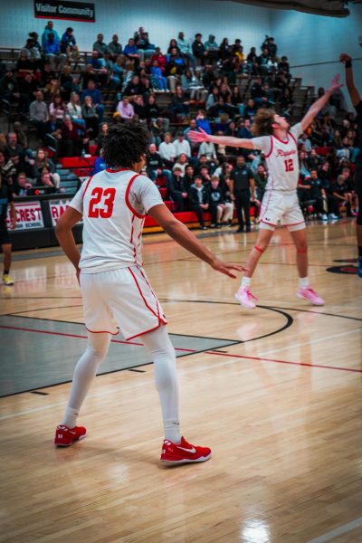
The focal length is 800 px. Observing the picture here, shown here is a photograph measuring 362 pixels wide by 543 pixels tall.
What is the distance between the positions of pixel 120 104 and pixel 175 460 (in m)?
18.1

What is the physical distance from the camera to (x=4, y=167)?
1158cm

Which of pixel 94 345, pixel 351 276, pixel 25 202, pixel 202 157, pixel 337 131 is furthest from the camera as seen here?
pixel 337 131

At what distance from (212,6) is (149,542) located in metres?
28.5

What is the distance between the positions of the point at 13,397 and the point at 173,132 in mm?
18663

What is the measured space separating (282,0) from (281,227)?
7165 millimetres

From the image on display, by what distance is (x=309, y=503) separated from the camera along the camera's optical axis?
133 inches

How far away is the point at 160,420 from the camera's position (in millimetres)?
4801

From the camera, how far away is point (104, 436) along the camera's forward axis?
179 inches

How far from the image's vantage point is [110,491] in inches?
144

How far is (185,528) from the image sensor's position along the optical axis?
10.5ft

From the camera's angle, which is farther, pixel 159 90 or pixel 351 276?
pixel 159 90

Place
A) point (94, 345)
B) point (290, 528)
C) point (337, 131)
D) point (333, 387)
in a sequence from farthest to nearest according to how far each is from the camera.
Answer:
1. point (337, 131)
2. point (333, 387)
3. point (94, 345)
4. point (290, 528)

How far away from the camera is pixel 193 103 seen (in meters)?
24.7

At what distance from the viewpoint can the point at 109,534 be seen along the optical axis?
3.17m

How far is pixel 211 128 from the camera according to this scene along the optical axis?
23875 millimetres

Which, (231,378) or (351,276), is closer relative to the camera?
(231,378)

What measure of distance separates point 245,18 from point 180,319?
982 inches

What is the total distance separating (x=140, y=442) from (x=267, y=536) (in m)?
1.43

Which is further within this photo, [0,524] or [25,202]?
[25,202]

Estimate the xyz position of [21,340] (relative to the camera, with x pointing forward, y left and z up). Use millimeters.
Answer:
(7316, 1464, -635)

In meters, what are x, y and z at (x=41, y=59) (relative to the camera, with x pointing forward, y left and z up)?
(21.08, 3.69, 5.60)

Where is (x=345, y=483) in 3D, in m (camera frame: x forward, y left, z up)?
(3.61, -0.74, -0.96)
